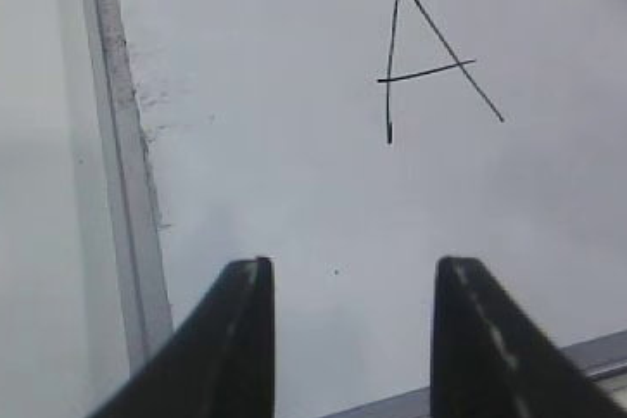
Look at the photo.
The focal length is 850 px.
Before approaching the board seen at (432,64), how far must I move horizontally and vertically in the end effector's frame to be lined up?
Go 43 mm right and 63 mm down.
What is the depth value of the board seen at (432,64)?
418 mm from the camera.
